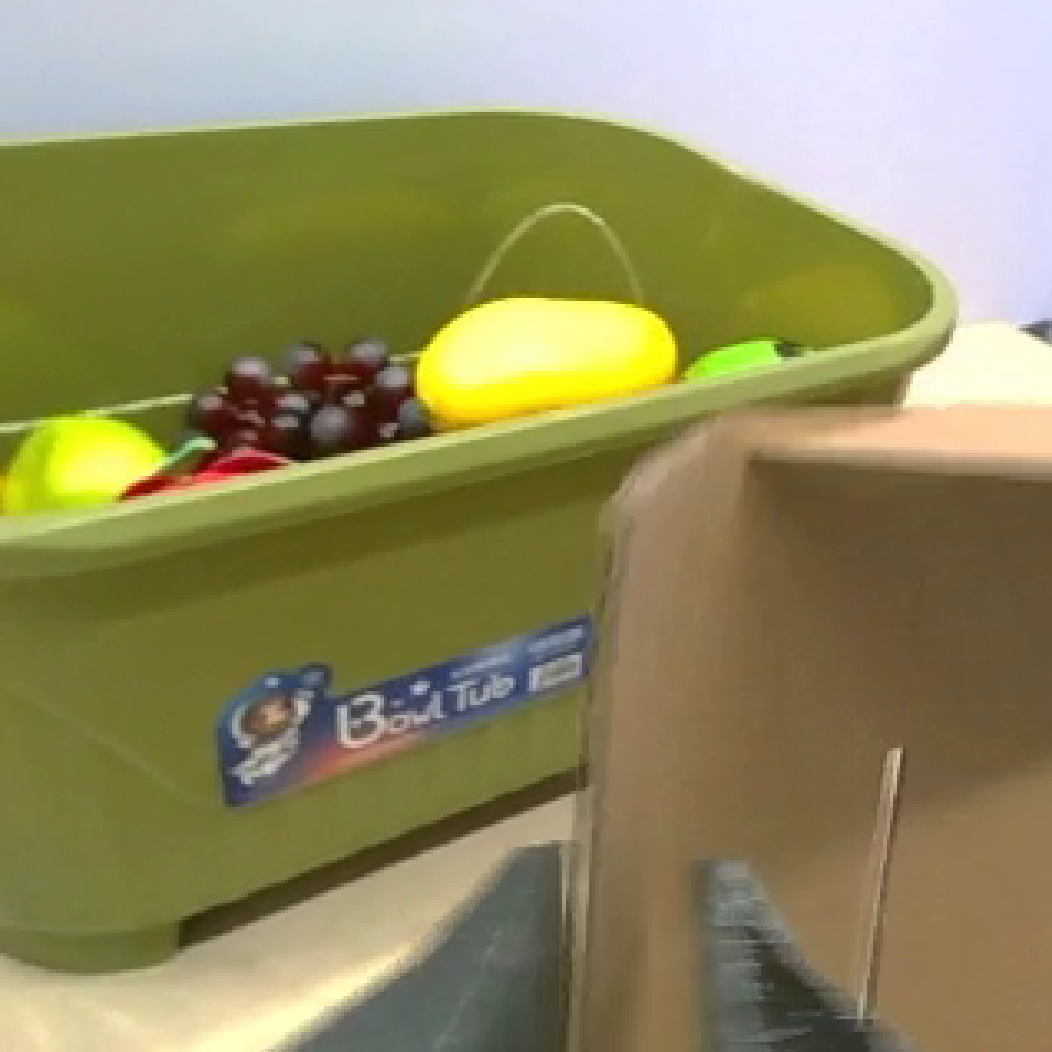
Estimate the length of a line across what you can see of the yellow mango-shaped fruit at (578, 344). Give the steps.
True size ~ 10.9 cm
Endpoints: (414, 377), (671, 327)
Size in pixels = sqrt((671 - 414)**2 + (377 - 327)**2) = 262 px
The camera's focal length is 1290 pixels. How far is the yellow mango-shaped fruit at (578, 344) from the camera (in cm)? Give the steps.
Depth = focal length * true size / size in pixels = 1290 * 10.9 / 262 = 53.7 cm
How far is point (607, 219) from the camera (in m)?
0.59
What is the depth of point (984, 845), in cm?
26.7
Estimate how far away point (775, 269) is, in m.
0.53
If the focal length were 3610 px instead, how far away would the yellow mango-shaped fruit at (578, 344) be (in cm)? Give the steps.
Depth = focal length * true size / size in pixels = 3610 * 10.9 / 262 = 150.2 cm
